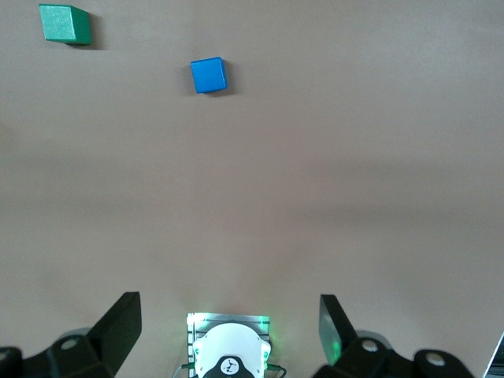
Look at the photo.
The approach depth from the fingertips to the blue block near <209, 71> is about 36 cm.
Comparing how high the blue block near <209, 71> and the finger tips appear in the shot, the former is higher.
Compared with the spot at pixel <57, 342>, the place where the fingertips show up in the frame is higher.
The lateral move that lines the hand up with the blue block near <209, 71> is 6 cm to the left.
